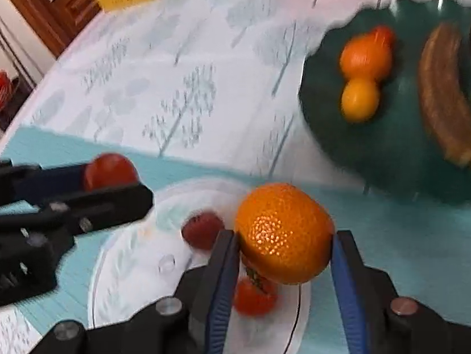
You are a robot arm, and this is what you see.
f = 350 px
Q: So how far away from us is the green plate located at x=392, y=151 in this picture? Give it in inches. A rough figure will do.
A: 10
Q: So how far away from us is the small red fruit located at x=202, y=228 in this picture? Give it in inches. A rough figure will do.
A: 10
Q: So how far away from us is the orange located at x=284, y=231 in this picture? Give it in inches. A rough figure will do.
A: 5
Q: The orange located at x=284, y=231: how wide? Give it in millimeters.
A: 38
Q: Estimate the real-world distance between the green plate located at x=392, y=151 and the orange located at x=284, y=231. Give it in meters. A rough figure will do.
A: 0.16
